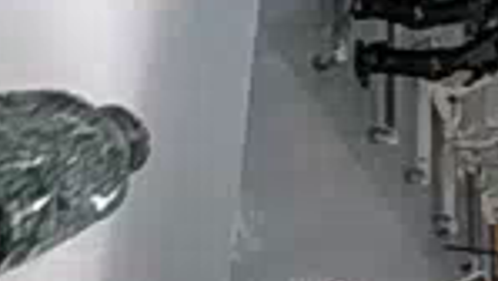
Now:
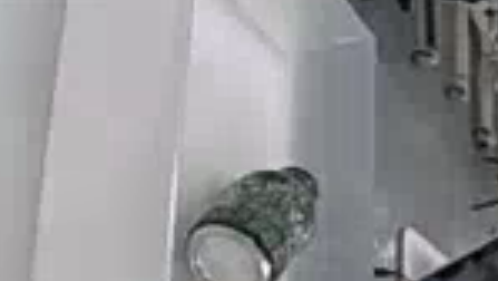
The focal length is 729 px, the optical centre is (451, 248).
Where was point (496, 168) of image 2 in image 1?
[456, 256]
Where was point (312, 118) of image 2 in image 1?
[165, 61]
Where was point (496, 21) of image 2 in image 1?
[459, 109]
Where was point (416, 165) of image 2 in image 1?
[370, 246]
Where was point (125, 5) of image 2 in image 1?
out of view
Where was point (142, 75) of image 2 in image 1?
out of view
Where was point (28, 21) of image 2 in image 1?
out of view
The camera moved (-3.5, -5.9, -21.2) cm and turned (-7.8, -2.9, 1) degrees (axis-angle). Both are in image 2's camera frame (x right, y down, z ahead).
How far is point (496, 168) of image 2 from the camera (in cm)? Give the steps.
Match in image 1: (456, 256)
Lens distortion: small
Without the rotation = (456, 256) rotated by (7.8, 2.9, -1) degrees = (492, 156)
Disparity in y = 156 − 168 = -12 px
Pixels from centre = 156 − 248 = -92 px
Depth = (focal length × move down − pixels from centre × move ahead) ÷ disparity = (729 × (-5.9) − (-92) × (-21.2)) ÷ (-12) = (-4301.1 − 1950.4) ÷ (-12) = -6251.5 ÷ (-12) = 521.0 cm
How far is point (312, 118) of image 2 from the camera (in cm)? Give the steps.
Match in image 1: (165, 61)
Lens distortion: small
Without the rotation = (165, 61) rotated by (7.8, 2.9, -1) degrees = (191, -40)
Disparity in y = -40 − 118 = -158 px
Pixels from centre = -40 − 248 = -288 px
Depth = (focal length × move down − pixels from centre × move ahead) ÷ disparity = (729 × (-5.9) − (-288) × (-21.2)) ÷ (-158) = (-4301.1 − 6105.6) ÷ (-158) = -10406.7 ÷ (-158) = 65.9 cm
